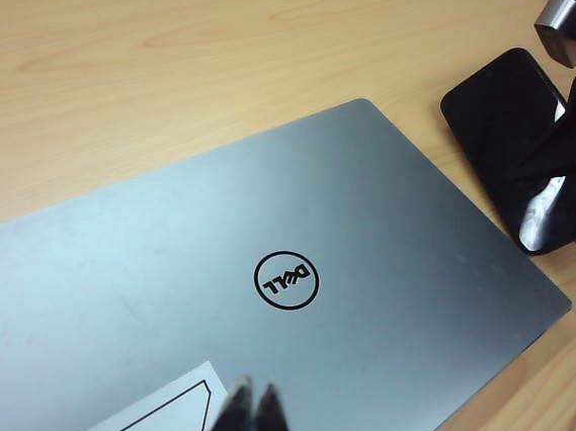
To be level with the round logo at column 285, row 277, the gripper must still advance 16.3 cm.
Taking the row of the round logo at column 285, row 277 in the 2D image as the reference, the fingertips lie below it.
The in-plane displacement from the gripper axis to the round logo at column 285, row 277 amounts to 0.1 cm left and 8.9 cm down.
